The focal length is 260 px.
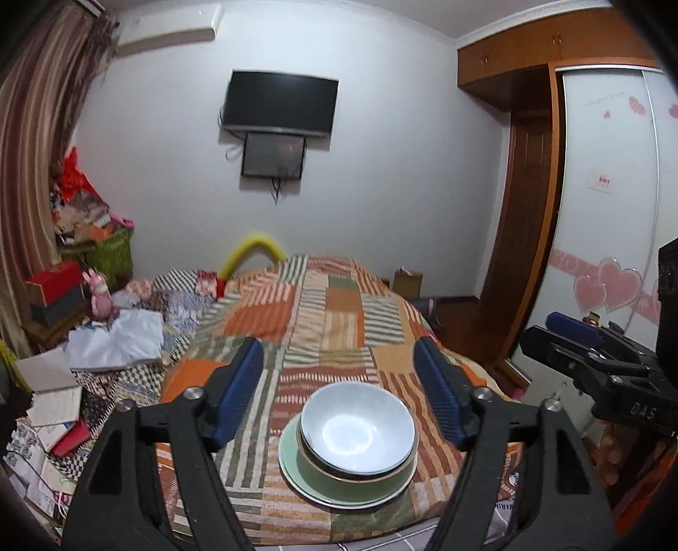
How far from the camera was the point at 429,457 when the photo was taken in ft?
0.95

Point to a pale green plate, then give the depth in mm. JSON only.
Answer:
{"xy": [293, 466], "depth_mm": 261}

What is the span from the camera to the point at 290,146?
4.894 feet

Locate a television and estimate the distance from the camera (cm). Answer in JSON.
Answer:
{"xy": [280, 106], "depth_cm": 138.1}

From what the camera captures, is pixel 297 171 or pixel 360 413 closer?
pixel 360 413

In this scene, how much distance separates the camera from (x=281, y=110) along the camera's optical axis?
4.569 feet

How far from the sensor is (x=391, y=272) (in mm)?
2087

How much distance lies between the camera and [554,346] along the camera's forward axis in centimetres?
10.2

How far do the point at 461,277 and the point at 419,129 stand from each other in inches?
55.89

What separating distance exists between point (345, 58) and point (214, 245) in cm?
164.4

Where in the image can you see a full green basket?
[106,254]

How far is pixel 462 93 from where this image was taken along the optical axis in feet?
5.57

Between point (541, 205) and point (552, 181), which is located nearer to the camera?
point (552, 181)

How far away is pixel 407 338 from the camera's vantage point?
0.72 meters

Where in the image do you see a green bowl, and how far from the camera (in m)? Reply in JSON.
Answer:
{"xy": [352, 481], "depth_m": 0.211}

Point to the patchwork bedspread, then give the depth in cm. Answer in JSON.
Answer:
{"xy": [331, 305], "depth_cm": 79.3}

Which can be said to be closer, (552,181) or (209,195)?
(552,181)

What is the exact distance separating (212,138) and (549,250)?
217.8 cm

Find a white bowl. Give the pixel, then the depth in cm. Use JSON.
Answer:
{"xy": [358, 428], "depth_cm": 31.4}

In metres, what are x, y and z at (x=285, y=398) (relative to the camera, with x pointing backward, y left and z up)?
(-0.412, 0.094, -0.218)

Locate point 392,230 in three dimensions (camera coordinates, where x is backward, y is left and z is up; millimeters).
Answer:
(-1960, -405, 330)

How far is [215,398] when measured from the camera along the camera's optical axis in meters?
0.08

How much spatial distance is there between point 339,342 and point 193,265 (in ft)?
4.74
